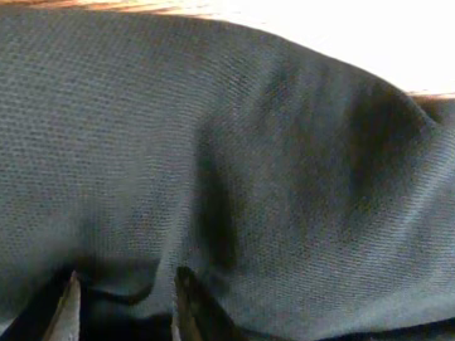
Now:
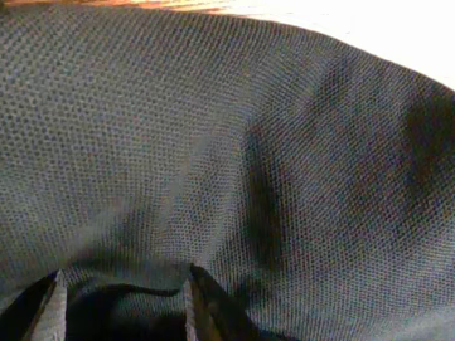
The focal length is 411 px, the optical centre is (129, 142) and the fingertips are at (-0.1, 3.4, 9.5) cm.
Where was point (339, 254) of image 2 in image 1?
[289, 248]
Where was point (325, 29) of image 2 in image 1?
[272, 28]
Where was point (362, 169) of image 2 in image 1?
[310, 164]
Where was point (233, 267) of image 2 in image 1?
[191, 264]
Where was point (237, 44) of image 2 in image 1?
[180, 42]
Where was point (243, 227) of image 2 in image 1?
[198, 224]
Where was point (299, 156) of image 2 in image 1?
[249, 153]
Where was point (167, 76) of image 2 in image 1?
[107, 74]
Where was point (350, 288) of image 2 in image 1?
[301, 280]
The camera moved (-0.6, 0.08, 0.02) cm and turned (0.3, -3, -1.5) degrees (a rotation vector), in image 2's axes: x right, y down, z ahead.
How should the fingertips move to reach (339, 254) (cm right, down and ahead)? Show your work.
Same point in image 1: (289, 248)
Lens distortion: small
Corrected for the turn = (289, 248) rotated by (-0.3, 3, 1.5) degrees = (312, 257)
Shift in x = 312 − 339 = -27 px
Pixels from centre = 312 − 129 = 183 px
Depth = (focal length × move right − pixels from centre × move ahead) ÷ shift = (411 × (-0.6) − 183 × 0.02) ÷ (-27) = (-246.6 − 3.66) ÷ (-27) = -250.26 ÷ (-27) = 9.3 cm
Right of the camera = (x − centre x) × depth ÷ focal length = (339 − 129) × 9.3 ÷ 411 = 4.8 cm
Down from the camera = (y − centre y) × depth ÷ focal length = (254 − 142) × 9.3 ÷ 411 = 2.5 cm
From the fingertips = (right, down, depth) − fingertips = (4.8, 2.5, 9.3) − (-0.1, 3.4, 9.5) = (4.9, -0.9, -0.2) cm
Between the fingers? maybe
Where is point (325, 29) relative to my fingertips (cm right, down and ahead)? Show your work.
Same point in image 1: (272, 28)
Lens distortion: small
Corrected for the turn = (272, 28) rotated by (-0.3, 3, 1.5) degrees = (299, 32)
Shift in x = 299 − 325 = -26 px
Pixels from centre = 299 − 129 = 170 px
Depth = (focal length × move right − pixels from centre × move ahead) ÷ shift = (411 × (-0.6) − 170 × 0.02) ÷ (-26) = (-246.6 − 3.4) ÷ (-26) = -250 ÷ (-26) = 9.6 cm
Right of the camera = (x − centre x) × depth ÷ focal length = (325 − 129) × 9.6 ÷ 411 = 4.6 cm
Down from the camera = (y − centre y) × depth ÷ focal length = (29 − 142) × 9.6 ÷ 411 = -2.6 cm
From the fingertips = (right, down, depth) − fingertips = (4.6, -2.6, 9.6) − (-0.1, 3.4, 9.5) = (4.7, -6.0, 0.1) cm
Between the fingers? no
